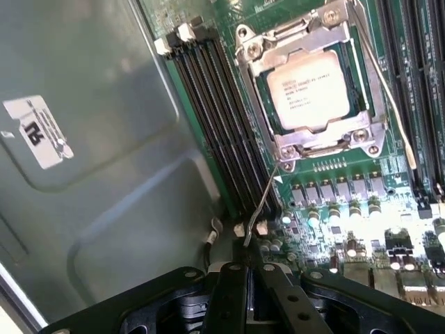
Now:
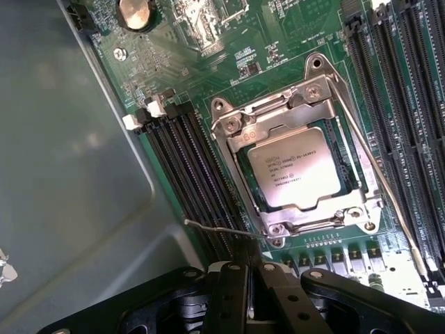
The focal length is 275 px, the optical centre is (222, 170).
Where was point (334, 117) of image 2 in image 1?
[349, 40]
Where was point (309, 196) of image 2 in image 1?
[320, 118]
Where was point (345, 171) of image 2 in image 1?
[355, 95]
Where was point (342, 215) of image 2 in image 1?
[349, 138]
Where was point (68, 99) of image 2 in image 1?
[107, 19]
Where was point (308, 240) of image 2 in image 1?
[316, 164]
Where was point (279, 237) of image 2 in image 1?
[290, 161]
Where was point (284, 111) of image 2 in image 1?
[303, 35]
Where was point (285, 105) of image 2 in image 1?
[304, 29]
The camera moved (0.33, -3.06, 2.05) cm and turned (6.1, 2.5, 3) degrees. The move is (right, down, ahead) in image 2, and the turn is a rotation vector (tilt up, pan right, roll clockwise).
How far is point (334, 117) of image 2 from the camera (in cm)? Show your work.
Same point in image 1: (349, 40)
Lens distortion: small
With the camera's turn undone = (349, 40) rotated by (-6.1, -2.5, -3) degrees = (324, 71)
Shift in y = 71 − 117 = -46 px
Pixels from centre = 71 − 170 = -99 px
Depth = (focal length × move down − pixels from centre × move ahead) / shift = (275 × (-3.06) − (-99) × 2.05) / (-46) = (-841.5 − (-202.95)) / (-46) = -638.55 / (-46) = 13.9 cm
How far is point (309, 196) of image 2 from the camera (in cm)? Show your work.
Same point in image 1: (320, 118)
Lens distortion: small
With the camera's turn undone = (320, 118) rotated by (-6.1, -2.5, -3) degrees = (303, 144)
Shift in y = 144 − 196 = -52 px
Pixels from centre = 144 − 170 = -26 px
Depth = (focal length × move down − pixels from centre × move ahead) / shift = (275 × (-3.06) − (-26) × 2.05) / (-52) = (-841.5 − (-53.3)) / (-52) = -788.2 / (-52) = 15.2 cm
